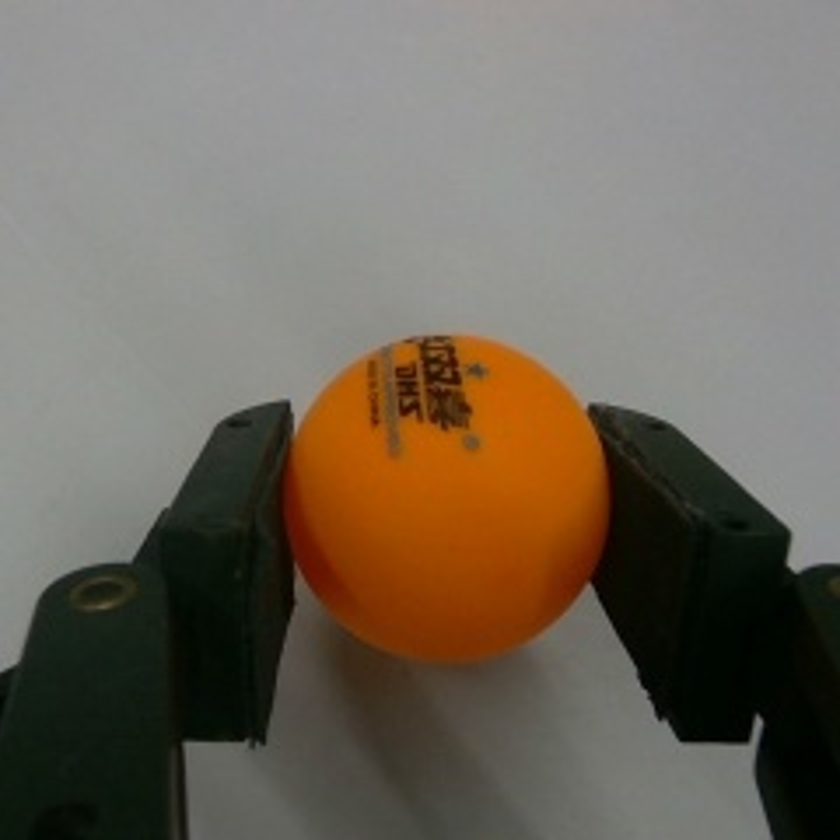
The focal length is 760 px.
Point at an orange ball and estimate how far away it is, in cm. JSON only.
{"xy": [446, 481], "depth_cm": 6.4}
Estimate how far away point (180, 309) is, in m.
0.14
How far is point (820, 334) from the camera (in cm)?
15.7
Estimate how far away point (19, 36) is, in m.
0.16
